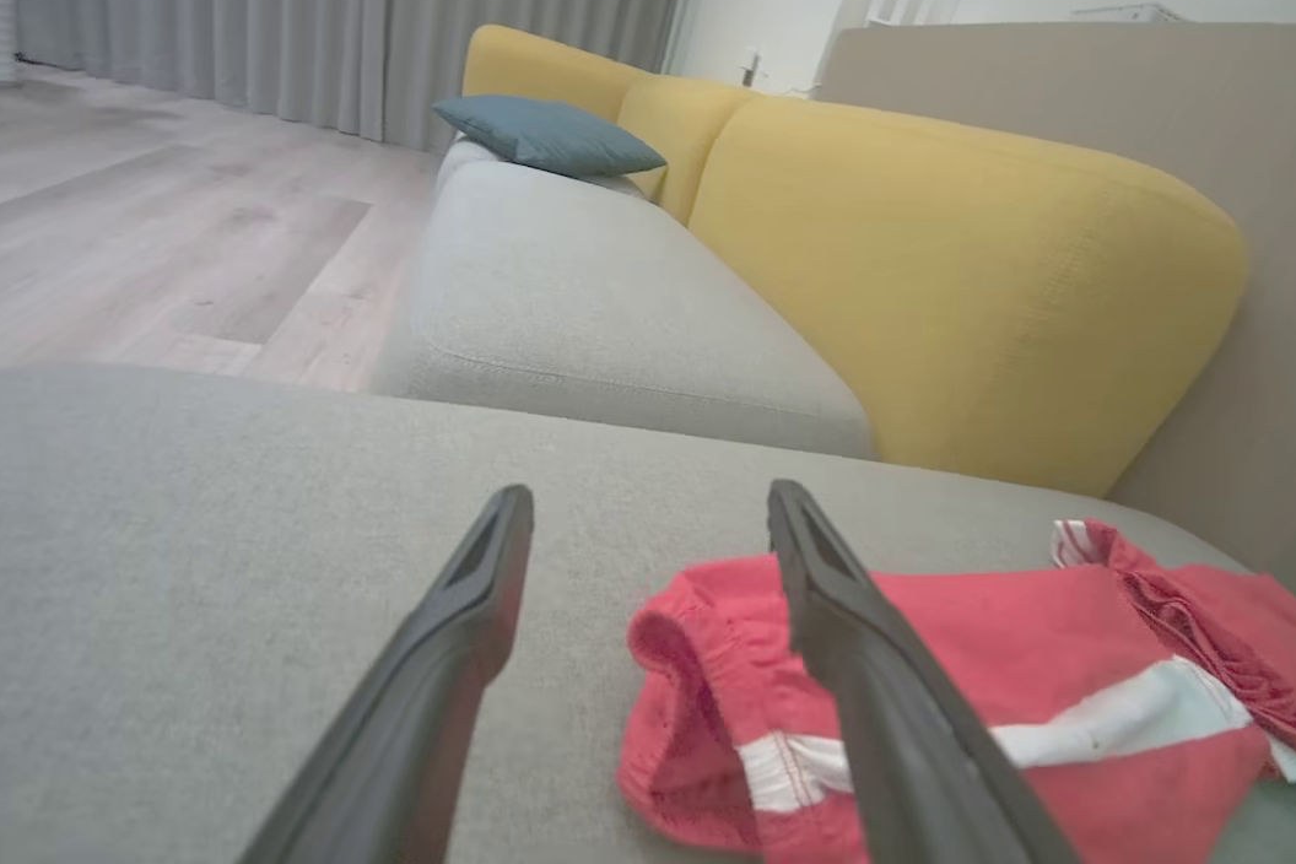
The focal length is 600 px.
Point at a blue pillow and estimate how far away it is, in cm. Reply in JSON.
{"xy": [544, 136], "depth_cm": 150.3}
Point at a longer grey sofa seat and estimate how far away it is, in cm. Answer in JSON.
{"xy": [157, 541], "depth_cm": 24.2}
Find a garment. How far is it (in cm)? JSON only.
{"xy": [1095, 691], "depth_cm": 23.6}
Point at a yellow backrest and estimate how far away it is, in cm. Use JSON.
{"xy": [997, 268], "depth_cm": 64.0}
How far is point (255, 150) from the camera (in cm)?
231.3
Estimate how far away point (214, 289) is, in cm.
123.8
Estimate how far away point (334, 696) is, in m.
0.205
